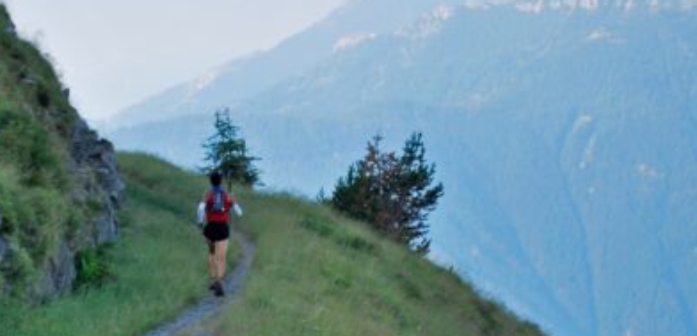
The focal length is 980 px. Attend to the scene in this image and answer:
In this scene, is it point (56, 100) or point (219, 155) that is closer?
point (56, 100)

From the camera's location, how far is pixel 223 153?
184ft

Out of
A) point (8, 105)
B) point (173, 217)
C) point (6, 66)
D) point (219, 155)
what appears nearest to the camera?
point (8, 105)

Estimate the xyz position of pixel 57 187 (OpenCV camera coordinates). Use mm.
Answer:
(-6668, 453, 22142)

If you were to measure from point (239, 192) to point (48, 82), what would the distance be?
51.7 feet

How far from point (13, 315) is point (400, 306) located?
15624 millimetres

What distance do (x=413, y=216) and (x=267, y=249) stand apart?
31590mm

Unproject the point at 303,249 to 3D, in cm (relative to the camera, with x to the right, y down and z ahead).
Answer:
(-139, 250, 3005)

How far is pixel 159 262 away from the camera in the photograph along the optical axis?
23822 mm

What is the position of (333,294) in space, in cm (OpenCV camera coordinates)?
(-40, 329, 2568)

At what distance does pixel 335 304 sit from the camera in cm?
2357

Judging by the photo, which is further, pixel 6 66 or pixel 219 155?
pixel 219 155

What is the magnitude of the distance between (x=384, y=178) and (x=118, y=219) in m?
32.6

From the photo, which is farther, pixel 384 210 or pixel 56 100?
pixel 384 210

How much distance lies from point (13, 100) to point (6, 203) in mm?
7637

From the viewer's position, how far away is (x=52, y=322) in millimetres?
15823

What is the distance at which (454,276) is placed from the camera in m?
41.2

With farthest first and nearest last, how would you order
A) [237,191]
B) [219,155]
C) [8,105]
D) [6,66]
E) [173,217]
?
[219,155] > [237,191] > [173,217] > [6,66] > [8,105]

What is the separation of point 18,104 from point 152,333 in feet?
30.5

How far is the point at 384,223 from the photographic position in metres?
57.8

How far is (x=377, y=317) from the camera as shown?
25866 millimetres

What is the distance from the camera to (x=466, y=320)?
114ft

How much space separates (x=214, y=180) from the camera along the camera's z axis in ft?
69.1
